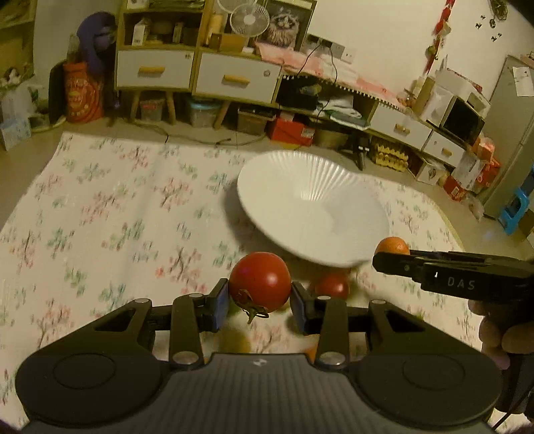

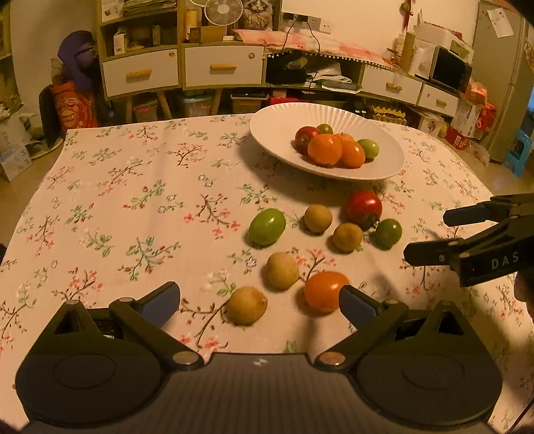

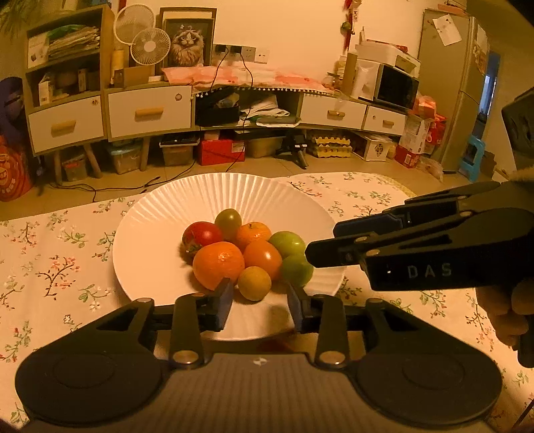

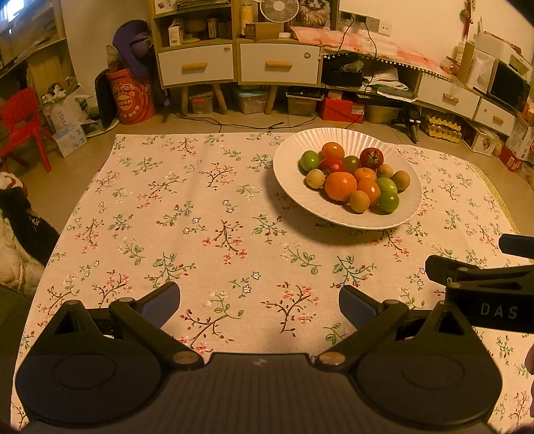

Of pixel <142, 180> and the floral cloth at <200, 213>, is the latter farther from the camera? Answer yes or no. no
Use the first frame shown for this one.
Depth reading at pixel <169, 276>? 23.3 centimeters
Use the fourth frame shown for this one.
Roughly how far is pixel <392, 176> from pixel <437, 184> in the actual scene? 13.8 centimeters
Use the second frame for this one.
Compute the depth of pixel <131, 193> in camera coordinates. 25.2 centimeters
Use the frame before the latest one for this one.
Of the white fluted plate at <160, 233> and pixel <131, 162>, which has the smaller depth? the white fluted plate at <160, 233>
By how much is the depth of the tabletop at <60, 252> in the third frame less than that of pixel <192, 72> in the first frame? 71.3 centimeters
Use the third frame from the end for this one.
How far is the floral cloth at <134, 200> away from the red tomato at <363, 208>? 23.7 centimeters
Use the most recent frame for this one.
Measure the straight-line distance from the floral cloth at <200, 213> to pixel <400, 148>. 39.4 centimeters
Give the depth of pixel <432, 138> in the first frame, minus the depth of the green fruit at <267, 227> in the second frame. 104.0 centimeters
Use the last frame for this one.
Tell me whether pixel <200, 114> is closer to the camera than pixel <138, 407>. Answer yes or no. no
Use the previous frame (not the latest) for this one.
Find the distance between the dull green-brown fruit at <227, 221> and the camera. 24.9 centimeters
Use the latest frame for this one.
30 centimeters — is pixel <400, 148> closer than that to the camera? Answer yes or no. no
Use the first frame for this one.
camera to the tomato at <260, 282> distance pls 13.6 centimeters
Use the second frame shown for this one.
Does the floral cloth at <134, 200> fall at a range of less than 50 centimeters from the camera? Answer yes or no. yes
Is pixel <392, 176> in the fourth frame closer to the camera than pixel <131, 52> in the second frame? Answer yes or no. yes
